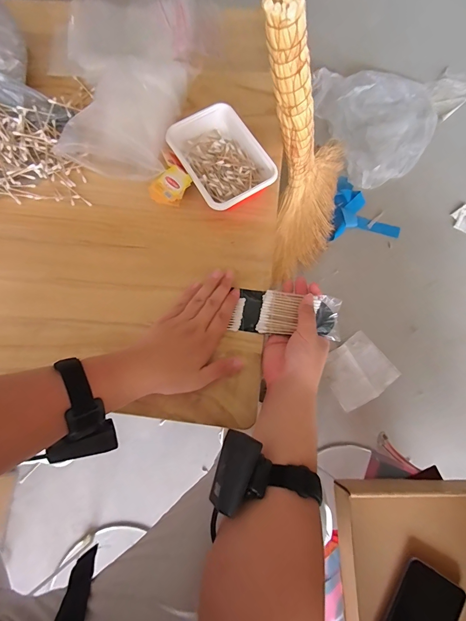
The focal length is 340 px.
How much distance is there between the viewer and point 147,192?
514 mm

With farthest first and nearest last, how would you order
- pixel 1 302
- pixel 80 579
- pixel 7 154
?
pixel 7 154 > pixel 1 302 > pixel 80 579

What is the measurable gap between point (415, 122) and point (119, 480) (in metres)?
1.382

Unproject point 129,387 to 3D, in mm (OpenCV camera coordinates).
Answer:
(-112, 84, 366)

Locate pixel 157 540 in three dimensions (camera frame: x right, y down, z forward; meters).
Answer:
(-0.087, 0.266, 0.388)

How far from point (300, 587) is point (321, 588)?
1.9 cm

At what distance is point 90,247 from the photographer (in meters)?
0.514

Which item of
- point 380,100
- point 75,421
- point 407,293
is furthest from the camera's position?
point 380,100

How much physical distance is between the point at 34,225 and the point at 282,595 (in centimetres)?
57.0

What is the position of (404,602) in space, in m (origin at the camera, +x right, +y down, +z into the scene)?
(0.230, 0.391, 0.450)

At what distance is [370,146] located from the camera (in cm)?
106.6

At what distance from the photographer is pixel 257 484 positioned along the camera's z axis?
1.032 feet

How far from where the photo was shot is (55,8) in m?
0.649

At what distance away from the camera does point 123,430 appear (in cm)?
88.3

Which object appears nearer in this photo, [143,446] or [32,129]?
[32,129]

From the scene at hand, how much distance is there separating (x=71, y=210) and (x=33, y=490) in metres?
0.750

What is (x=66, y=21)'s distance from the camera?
0.648 m

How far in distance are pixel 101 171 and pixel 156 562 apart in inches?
21.47

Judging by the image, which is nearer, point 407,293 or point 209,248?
point 209,248

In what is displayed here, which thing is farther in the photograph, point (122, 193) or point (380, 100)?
point (380, 100)

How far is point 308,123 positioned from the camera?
1.519 feet

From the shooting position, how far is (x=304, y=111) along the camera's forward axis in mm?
439

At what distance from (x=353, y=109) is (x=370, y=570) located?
1226mm
